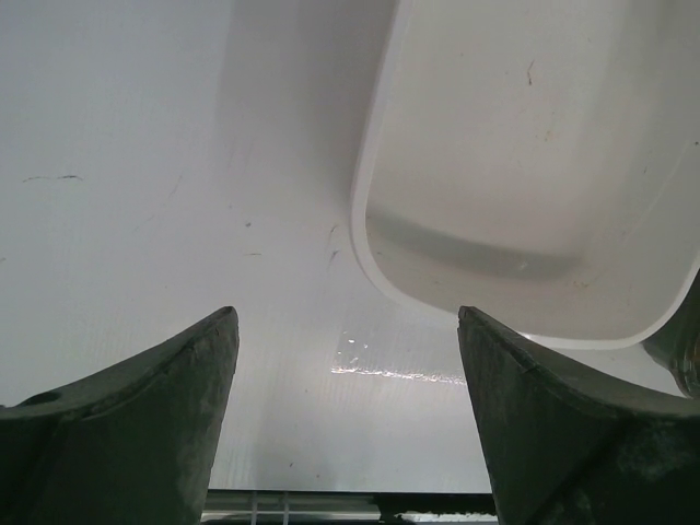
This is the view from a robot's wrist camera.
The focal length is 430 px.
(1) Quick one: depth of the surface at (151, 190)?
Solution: 27.5 centimeters
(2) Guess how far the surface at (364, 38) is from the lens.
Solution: 28.7 centimeters
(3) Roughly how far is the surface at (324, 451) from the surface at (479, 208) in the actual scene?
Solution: 23.7 centimeters
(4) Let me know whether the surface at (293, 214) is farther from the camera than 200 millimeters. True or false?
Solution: true
